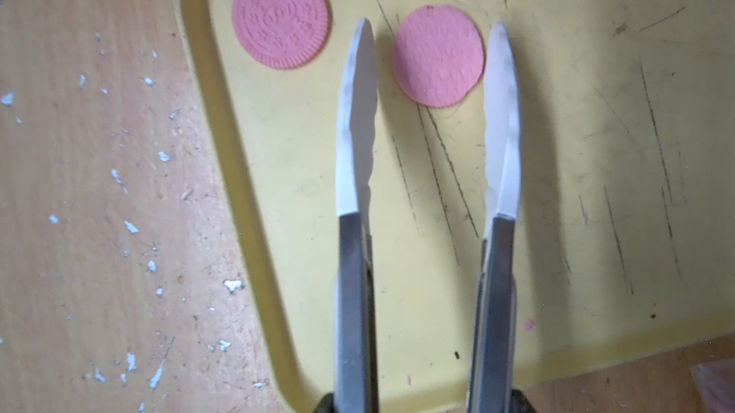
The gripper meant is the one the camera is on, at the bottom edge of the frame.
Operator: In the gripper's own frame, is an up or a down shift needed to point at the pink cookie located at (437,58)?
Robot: Up.
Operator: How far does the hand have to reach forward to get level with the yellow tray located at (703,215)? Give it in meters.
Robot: Approx. 0.10 meters.
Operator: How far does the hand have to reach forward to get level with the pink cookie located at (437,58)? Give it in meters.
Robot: Approx. 0.11 meters.
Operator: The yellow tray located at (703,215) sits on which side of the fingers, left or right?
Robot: Right.
